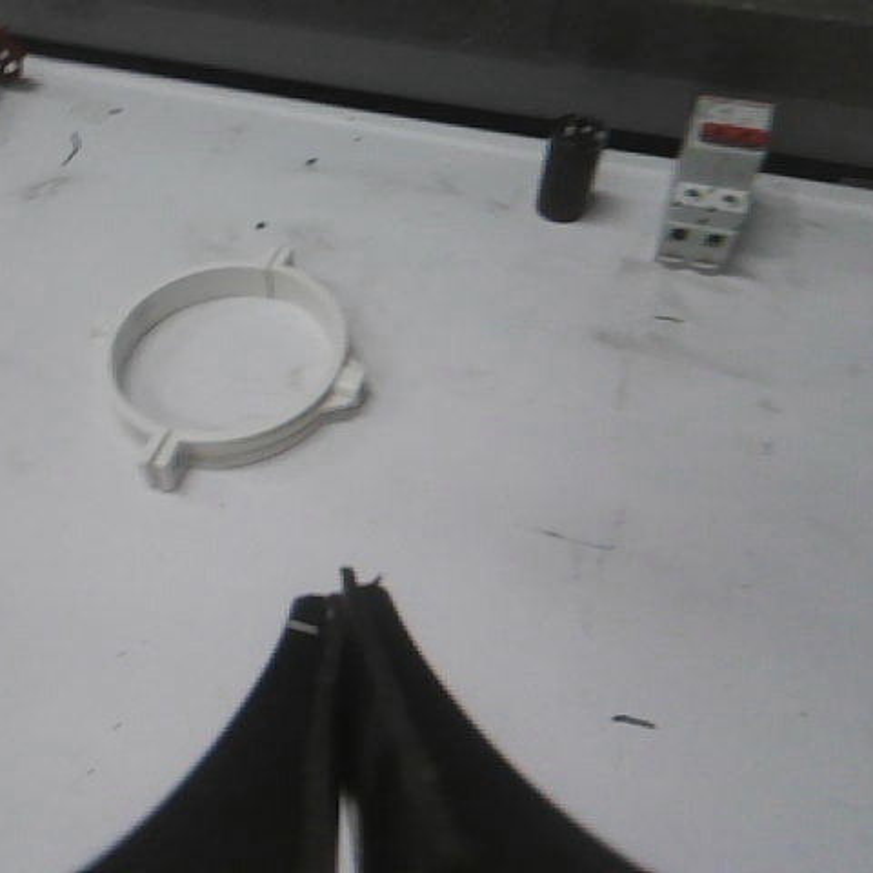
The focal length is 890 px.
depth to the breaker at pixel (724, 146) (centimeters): 44.0
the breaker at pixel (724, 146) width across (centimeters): 3.7
